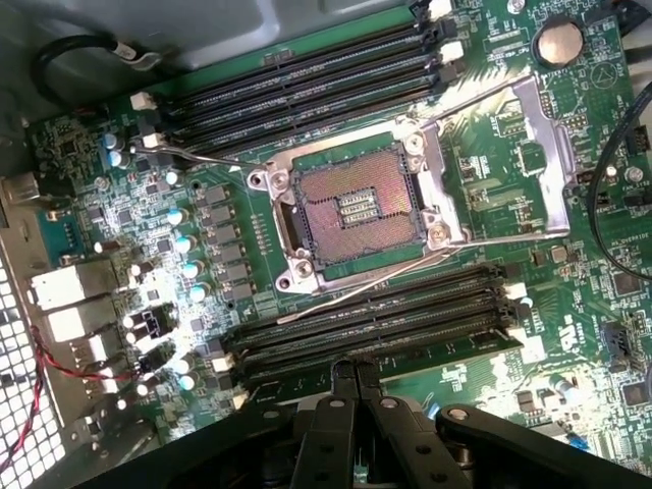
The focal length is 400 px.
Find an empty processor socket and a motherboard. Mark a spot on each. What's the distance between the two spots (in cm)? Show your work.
Empty processor socket: pixel (357, 209), depth ≈ 20.5 cm
Motherboard: pixel (489, 195), depth ≈ 20.1 cm
Difference across the image ≈ 6.7 cm
Depth difference = 20.5 - 20.1 = 0.4 cm
Straight-line distance = √(difference across the image² + depth difference²) = √(6.7² + 0.4²) = 6.7 cm
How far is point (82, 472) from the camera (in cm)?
19.2
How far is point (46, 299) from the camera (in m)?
0.192
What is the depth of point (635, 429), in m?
0.205
